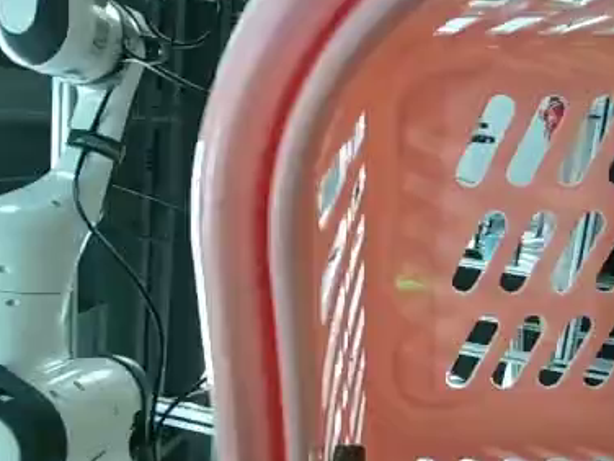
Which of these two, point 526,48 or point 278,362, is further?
point 526,48

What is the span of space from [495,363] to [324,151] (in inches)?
7.38

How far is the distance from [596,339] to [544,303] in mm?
26

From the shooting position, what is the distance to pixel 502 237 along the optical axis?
22.9cm

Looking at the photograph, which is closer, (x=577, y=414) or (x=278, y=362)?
(x=278, y=362)

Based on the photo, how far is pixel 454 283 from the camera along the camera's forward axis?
0.772ft

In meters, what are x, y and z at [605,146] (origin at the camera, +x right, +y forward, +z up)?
(0.105, 0.215, 0.030)

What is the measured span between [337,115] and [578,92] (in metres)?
0.163

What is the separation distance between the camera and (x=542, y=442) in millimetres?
245

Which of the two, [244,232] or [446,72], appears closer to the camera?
[244,232]

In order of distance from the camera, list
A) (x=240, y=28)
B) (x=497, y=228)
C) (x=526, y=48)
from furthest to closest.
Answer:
(x=497, y=228)
(x=526, y=48)
(x=240, y=28)

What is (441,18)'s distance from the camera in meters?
0.206

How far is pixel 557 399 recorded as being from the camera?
0.242 meters

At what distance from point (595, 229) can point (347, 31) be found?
18.1 centimetres

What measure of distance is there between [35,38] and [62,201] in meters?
0.143

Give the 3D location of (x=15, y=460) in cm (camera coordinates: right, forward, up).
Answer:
(-23.9, 53.4, -18.9)

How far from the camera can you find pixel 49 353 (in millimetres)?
599

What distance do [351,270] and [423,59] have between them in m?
0.077

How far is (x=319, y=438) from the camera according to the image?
0.307 ft

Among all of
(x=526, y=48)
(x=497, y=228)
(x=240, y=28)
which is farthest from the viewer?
(x=497, y=228)

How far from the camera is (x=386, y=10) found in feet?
0.244

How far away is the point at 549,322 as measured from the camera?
236 millimetres

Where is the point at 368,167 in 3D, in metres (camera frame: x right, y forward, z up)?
(0.022, 0.226, 0.022)
